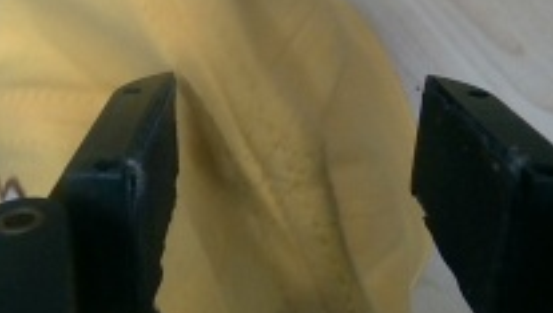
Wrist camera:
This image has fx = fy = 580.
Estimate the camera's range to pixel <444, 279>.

25.2 cm

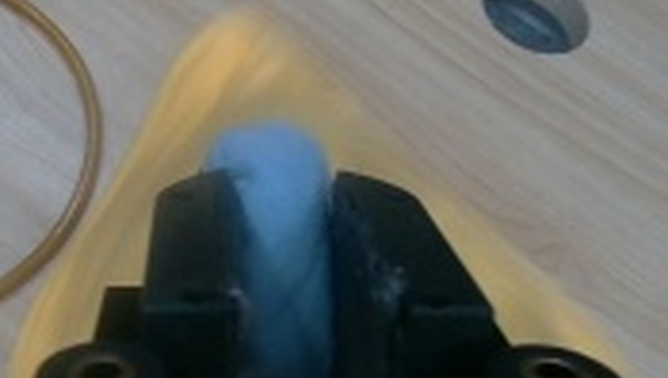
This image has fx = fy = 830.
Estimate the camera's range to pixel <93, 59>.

31.5 cm

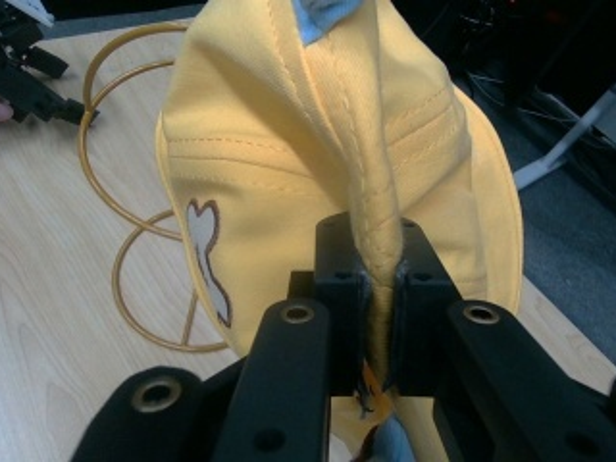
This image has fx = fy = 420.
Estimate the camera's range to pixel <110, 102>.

51.6 cm

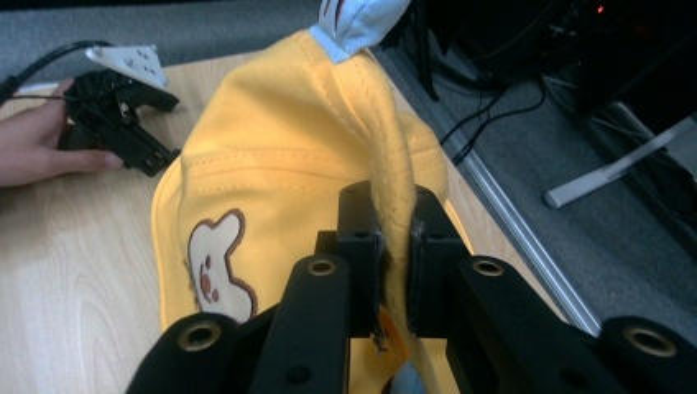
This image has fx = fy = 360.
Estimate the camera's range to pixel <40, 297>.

33.0 cm

